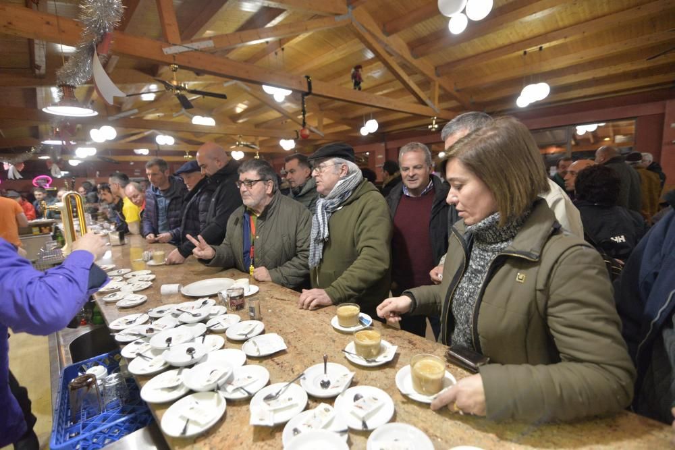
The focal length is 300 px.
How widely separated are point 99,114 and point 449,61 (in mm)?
8704

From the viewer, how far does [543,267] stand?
924 mm

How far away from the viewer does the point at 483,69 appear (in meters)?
6.51

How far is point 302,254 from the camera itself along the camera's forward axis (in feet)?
7.77

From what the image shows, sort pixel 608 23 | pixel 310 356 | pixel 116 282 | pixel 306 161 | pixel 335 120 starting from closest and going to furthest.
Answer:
1. pixel 310 356
2. pixel 116 282
3. pixel 306 161
4. pixel 608 23
5. pixel 335 120

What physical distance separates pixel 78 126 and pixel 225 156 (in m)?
9.68

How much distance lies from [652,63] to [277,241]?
24.6 ft

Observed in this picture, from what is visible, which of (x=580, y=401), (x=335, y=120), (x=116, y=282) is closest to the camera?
(x=580, y=401)

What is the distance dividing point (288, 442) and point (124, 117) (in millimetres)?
9696

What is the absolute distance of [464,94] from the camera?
301 inches

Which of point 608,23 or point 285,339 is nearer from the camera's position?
point 285,339

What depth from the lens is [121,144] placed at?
1141 cm

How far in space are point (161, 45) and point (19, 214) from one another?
3.95m

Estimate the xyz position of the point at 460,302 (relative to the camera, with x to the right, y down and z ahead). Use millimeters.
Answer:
(494, 313, 1200)

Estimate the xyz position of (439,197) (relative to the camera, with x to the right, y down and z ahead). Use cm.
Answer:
(81, -22, 237)

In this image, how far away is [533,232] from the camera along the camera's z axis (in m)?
0.97

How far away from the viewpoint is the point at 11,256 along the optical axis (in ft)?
3.50

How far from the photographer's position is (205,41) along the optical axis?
3801mm

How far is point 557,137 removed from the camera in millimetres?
7816

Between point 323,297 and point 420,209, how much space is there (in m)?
1.23

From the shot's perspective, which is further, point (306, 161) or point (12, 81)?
point (12, 81)

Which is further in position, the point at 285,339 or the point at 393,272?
the point at 393,272

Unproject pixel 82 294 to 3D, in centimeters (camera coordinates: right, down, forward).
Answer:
(-100, 27, 117)
